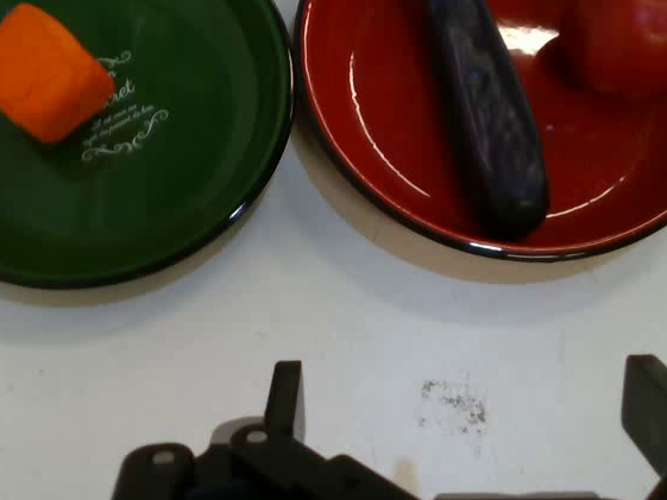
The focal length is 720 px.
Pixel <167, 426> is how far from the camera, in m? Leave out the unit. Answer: 0.362
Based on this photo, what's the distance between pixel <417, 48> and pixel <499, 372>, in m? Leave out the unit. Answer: 0.197
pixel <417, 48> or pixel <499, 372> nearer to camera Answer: pixel <499, 372>
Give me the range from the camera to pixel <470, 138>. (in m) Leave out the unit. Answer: 0.386
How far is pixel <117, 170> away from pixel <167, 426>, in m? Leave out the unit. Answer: 0.146
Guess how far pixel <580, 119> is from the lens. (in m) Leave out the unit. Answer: 0.423
